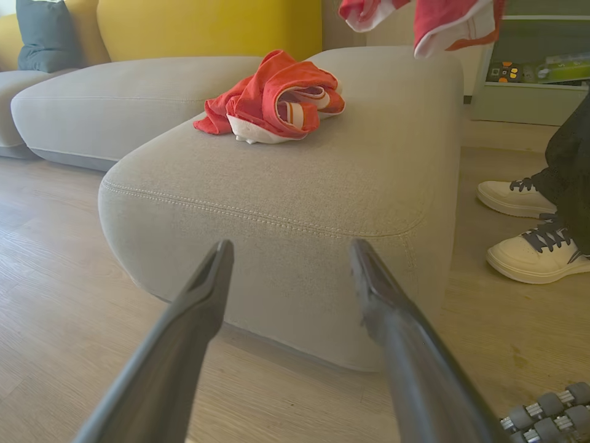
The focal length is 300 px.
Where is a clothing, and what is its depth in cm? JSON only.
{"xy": [270, 109], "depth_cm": 40.2}
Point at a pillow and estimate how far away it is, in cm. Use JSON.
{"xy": [49, 54], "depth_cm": 139.9}
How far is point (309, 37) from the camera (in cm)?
116.5
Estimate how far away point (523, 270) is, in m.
0.631
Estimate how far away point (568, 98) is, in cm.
112.0
